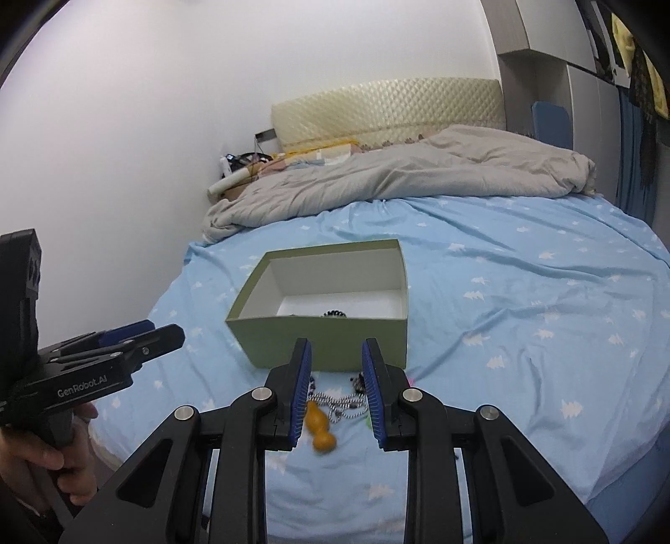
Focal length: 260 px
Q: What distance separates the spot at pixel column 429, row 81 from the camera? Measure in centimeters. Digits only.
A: 132.0
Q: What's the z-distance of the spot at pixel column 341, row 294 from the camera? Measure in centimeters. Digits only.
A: 49.4
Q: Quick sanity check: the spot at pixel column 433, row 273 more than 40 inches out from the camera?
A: no
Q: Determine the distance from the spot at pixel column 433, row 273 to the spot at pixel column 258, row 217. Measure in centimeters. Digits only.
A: 63.7
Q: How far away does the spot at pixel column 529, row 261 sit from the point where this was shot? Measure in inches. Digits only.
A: 16.4
